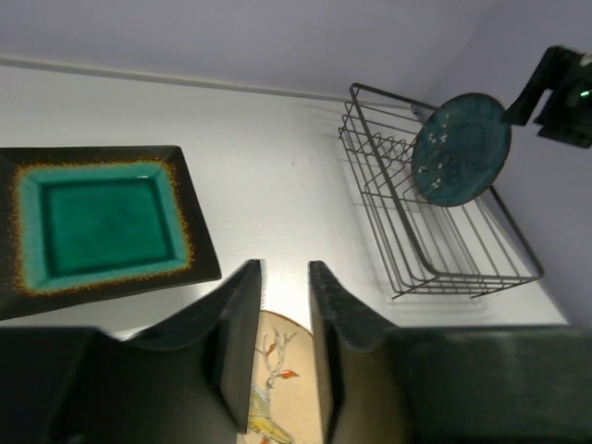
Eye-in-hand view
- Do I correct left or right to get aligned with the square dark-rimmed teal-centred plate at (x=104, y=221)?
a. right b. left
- b
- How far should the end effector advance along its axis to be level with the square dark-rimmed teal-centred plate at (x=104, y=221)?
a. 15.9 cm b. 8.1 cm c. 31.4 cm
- a
